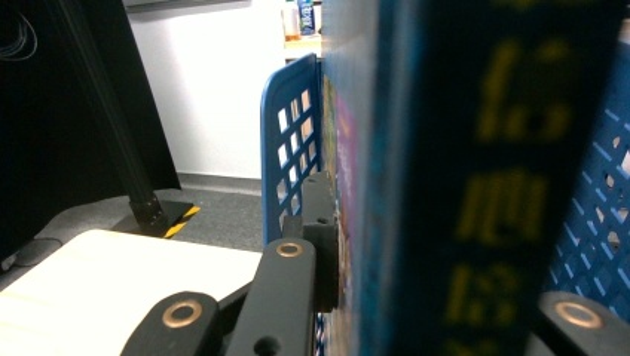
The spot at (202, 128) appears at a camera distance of 1.627 m.
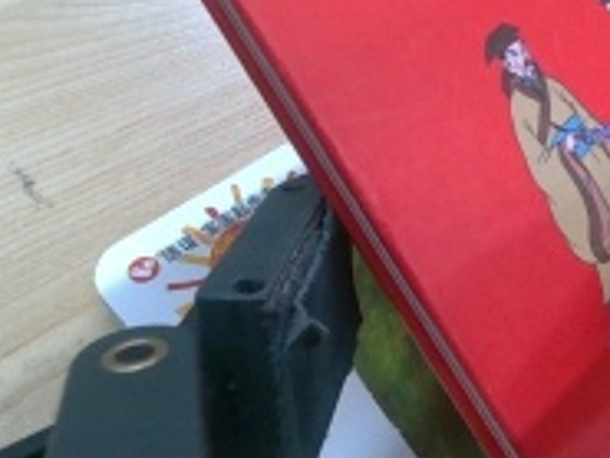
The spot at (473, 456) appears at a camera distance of 0.156 m.
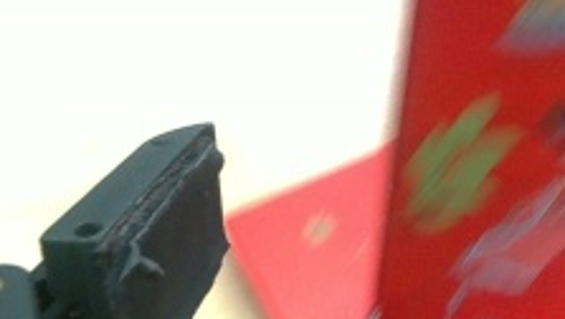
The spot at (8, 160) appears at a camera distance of 0.282 m.
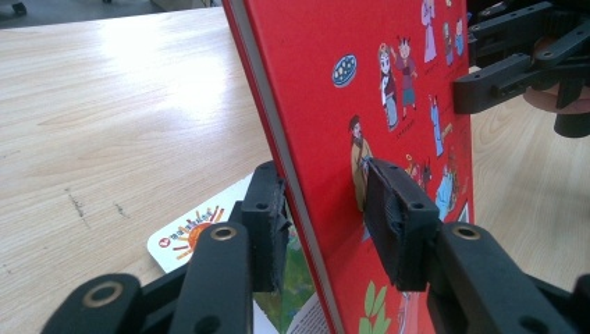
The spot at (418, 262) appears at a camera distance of 0.074 m.
